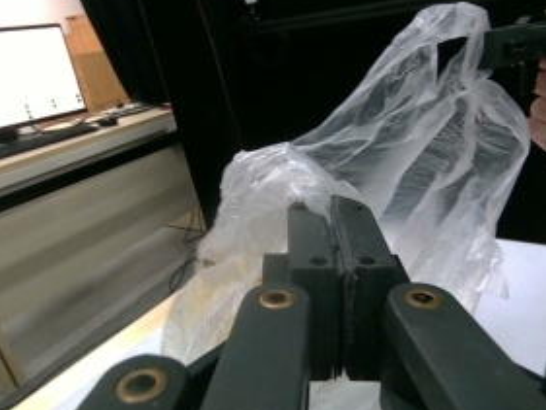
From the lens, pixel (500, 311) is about 0.48 m away.
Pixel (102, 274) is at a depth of 2.16 m.
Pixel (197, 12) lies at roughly 1.47 m from the camera.
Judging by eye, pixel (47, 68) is 1.78 m from the camera.
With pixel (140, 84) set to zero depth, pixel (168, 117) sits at -0.35 m.
